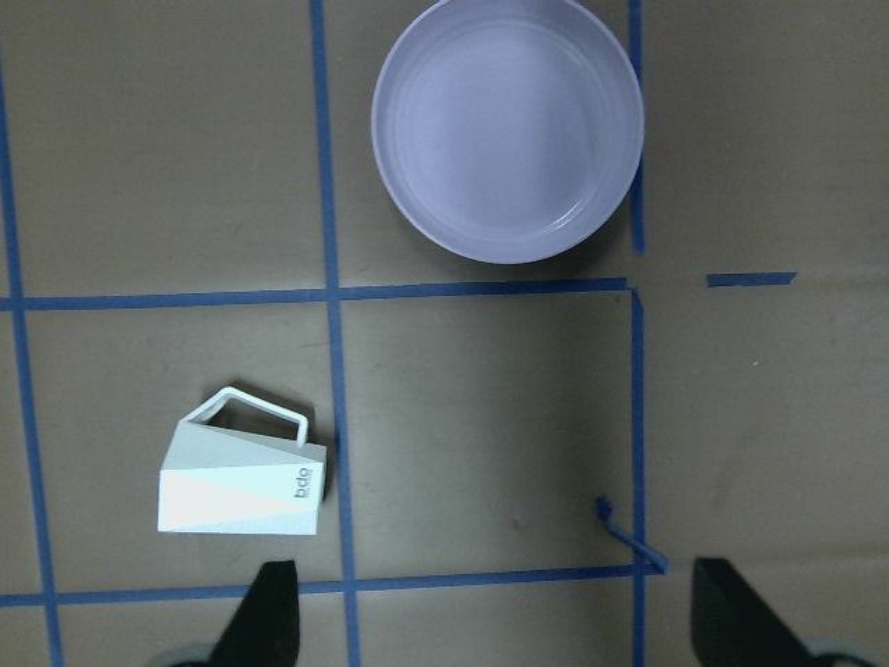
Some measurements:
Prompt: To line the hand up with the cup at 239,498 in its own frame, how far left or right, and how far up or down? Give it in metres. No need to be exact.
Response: left: 0.16 m and down: 0.08 m

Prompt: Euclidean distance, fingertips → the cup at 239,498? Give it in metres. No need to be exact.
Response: approx 0.33 m

